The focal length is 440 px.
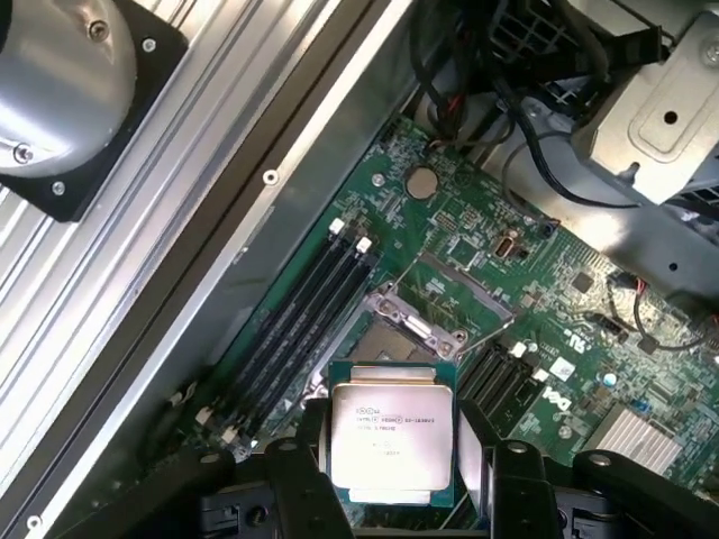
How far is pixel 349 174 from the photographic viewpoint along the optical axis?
29.2cm

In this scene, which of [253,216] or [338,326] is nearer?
[253,216]

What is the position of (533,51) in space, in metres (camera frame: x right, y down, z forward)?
(0.101, -0.129, 0.253)

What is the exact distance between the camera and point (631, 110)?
0.660 ft

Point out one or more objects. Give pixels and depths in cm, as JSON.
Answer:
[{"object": "coin battery", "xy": [421, 182], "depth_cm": 28.4}, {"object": "cpu", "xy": [391, 437], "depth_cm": 13.8}]

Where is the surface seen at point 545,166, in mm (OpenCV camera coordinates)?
(101, -58, 238)

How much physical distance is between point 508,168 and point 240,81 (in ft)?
0.650

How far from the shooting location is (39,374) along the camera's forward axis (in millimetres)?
330

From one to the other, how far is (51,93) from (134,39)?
0.079 meters

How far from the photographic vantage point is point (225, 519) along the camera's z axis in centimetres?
9.3

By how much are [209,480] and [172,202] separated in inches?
10.56

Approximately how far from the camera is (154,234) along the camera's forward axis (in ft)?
1.057

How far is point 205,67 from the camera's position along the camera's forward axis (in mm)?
316

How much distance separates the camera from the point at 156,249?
1.060ft

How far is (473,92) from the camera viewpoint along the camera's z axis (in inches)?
11.67

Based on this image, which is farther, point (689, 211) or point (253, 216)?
point (689, 211)

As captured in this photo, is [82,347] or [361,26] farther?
[82,347]

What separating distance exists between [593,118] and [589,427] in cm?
19.5
